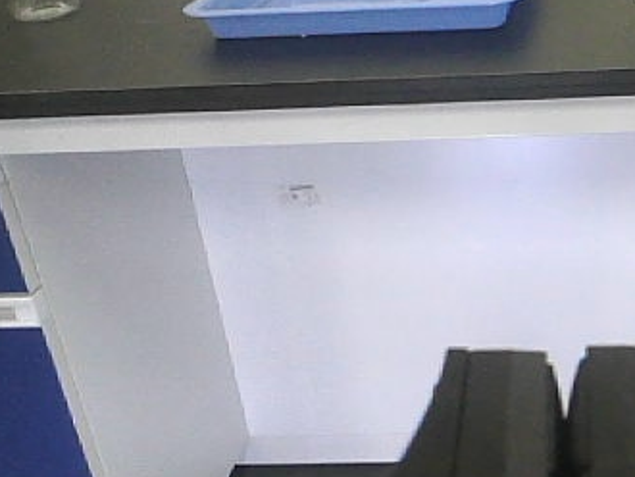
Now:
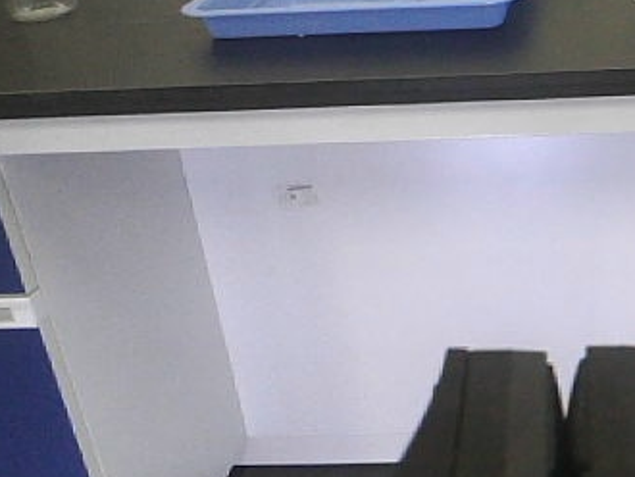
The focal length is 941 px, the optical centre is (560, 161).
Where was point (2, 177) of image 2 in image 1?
[5, 177]
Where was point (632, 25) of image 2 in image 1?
[633, 26]
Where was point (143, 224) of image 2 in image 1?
[145, 223]
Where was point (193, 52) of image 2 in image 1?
[195, 52]
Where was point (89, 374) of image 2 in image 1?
[91, 373]
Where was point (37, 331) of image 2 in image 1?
[40, 331]
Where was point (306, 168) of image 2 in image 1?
[308, 168]
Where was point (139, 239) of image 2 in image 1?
[141, 239]
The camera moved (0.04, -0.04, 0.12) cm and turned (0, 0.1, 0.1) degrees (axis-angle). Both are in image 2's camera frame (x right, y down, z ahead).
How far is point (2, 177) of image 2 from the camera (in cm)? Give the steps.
Match in image 1: (5, 177)
Lens distortion: too large to triangulate
Depth ≈ 89.2 cm
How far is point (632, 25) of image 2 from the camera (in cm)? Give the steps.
Match in image 1: (633, 26)
Lens distortion: small
Corrected for the turn = (633, 26) rotated by (0, -0.1, -0.1) degrees = (631, 26)
Shift in x = 631 - 632 = -1 px, too small to triangulate
Depth ≈ 87.9 cm
